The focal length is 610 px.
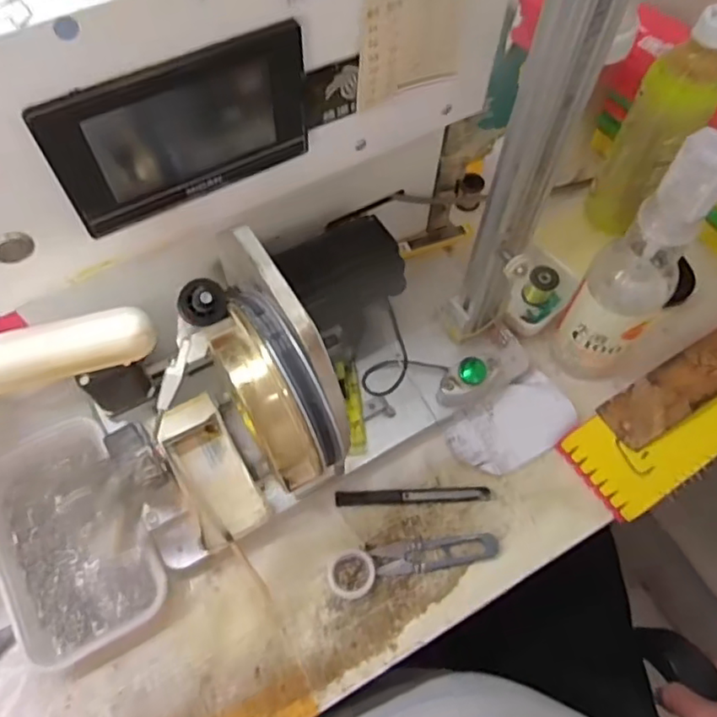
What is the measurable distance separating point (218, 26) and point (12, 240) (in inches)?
5.86

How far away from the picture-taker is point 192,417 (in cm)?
45.8

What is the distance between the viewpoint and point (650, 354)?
0.56m

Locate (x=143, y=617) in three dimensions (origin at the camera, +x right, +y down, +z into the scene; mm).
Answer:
(-152, 183, 431)

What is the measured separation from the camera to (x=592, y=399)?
1.767 feet

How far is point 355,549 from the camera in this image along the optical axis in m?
0.47

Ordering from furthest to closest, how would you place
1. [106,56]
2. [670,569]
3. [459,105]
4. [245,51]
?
[670,569] > [459,105] > [245,51] > [106,56]

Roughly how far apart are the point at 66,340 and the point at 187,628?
0.28 m

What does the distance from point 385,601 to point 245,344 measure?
23.6cm

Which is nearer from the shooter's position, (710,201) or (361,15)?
(361,15)

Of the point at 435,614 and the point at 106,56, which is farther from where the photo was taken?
the point at 435,614

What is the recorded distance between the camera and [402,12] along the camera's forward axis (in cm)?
32.5

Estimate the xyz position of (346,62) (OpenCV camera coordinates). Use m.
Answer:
(-0.007, -0.161, 0.332)

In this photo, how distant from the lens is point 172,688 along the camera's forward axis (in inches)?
16.72

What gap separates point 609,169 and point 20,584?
0.60 m

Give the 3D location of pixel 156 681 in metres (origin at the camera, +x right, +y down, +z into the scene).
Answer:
(-0.141, 0.226, 0.426)

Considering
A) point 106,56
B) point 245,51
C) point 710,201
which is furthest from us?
point 710,201

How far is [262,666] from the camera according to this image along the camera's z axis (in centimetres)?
43.3

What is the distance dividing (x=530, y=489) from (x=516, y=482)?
12 millimetres

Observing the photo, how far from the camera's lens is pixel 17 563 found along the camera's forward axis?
45.3 centimetres

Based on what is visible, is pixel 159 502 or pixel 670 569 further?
pixel 670 569

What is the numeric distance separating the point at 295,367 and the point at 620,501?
29.6 cm

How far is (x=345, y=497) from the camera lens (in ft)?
1.59
